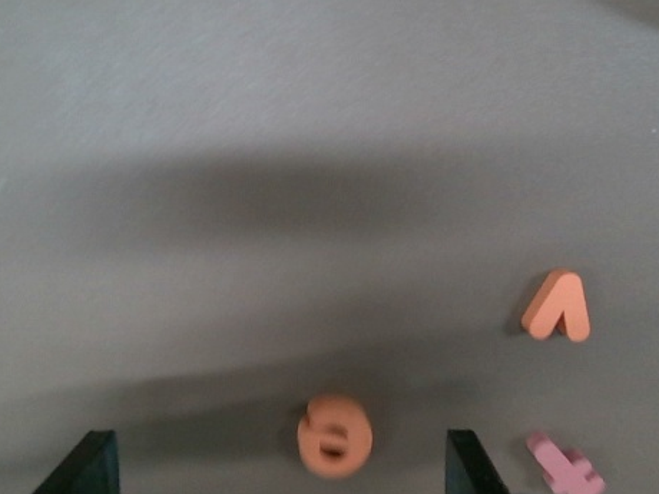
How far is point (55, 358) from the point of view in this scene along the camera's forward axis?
18.0 cm

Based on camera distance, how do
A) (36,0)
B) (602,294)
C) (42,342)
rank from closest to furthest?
(36,0)
(42,342)
(602,294)

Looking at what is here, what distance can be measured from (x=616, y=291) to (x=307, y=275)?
0.11m

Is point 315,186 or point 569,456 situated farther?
point 569,456

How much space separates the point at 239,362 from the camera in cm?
18.9

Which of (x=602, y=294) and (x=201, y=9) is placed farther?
(x=602, y=294)

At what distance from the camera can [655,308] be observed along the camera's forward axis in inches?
8.12

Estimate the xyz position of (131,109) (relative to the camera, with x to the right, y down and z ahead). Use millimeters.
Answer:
(-61, -42, 167)

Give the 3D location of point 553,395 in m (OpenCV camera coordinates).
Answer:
(0.083, 0.055, 0.208)

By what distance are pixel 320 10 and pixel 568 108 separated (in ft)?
0.29

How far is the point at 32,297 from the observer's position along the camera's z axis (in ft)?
0.57

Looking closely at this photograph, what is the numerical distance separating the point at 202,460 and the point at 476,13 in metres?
0.18

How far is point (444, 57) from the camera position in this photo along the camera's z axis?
17.7cm

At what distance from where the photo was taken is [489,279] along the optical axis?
0.20m

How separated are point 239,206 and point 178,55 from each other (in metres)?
0.05

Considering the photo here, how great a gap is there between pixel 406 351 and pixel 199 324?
0.236ft

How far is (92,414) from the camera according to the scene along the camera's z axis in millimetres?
186

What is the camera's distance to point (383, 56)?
0.571 ft

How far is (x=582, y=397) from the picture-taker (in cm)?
21.0

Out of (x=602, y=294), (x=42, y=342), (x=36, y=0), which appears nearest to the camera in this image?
(x=36, y=0)

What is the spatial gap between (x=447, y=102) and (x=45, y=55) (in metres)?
0.12

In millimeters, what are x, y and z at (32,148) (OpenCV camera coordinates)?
(-91, -30, 166)

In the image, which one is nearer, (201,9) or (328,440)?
(201,9)
